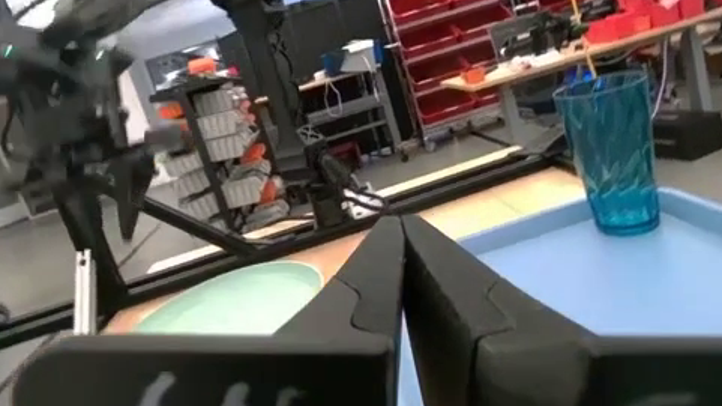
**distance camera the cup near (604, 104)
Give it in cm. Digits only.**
47.5

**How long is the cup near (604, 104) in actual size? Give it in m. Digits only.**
0.168

